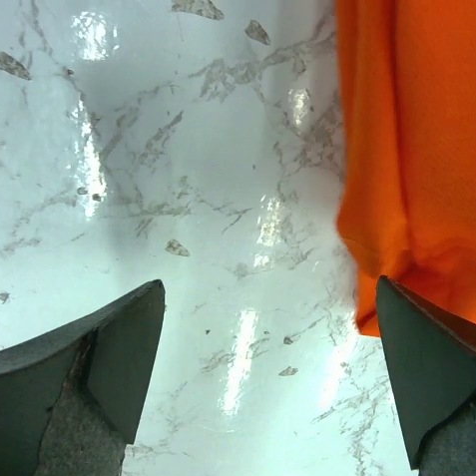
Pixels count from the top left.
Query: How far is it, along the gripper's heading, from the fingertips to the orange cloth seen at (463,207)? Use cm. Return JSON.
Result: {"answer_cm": 2.0}
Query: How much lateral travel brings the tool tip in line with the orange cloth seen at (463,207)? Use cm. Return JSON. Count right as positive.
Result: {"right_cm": 7.2}
